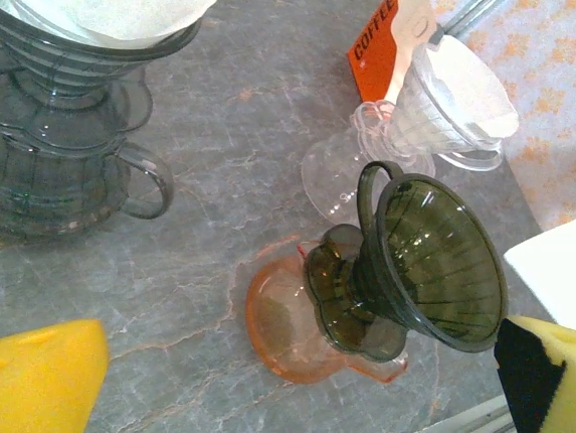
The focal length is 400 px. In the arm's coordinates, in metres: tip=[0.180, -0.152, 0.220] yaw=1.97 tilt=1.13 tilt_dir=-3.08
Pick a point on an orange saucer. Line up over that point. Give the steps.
Orange saucer: pixel (279, 322)
Spot straight below the gripper: (109, 403)
Gap right in the image ≈ 0.118 m
Gap up in the image ≈ 0.065 m
Image right, in the arm's axes = (cos(yaw), sin(yaw)) = (cos(1.97), sin(1.97)) = (-0.389, 0.921)
Image up, in the arm's axes = (-sin(yaw), cos(yaw)) = (-0.921, -0.389)
Move = gap right * image right + gap up * image up = 0.118 * (-0.389, 0.921) + 0.065 * (-0.921, -0.389) = (-0.106, 0.083) m
New position = tip + move = (0.180, -0.152) + (-0.106, 0.083) = (0.074, -0.069) m
Length of the move = sqrt((-0.106)^2 + 0.083^2) = 0.135 m
Lined up before moving (within 0.02 m)? 0.135 >= 0.02, so no
